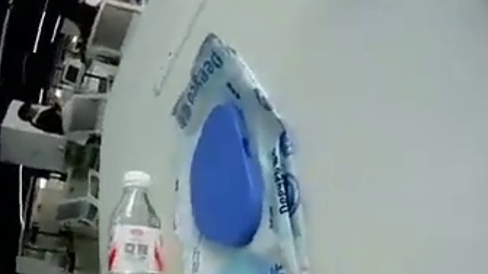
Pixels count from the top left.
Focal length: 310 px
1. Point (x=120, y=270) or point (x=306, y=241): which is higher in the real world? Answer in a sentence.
Point (x=120, y=270) is higher.
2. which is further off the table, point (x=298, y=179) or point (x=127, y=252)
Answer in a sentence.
Point (x=127, y=252) is higher.
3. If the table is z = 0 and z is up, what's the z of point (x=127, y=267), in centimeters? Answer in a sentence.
It's 4.1 centimetres up.
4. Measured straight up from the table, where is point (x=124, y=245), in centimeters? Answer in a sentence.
Its height is 4.5 centimetres.
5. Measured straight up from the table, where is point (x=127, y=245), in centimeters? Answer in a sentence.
Its height is 4.2 centimetres.
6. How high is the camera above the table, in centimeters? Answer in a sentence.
The camera is at 11.5 centimetres.
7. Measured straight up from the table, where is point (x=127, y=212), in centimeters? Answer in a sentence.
It's 4.1 centimetres up.
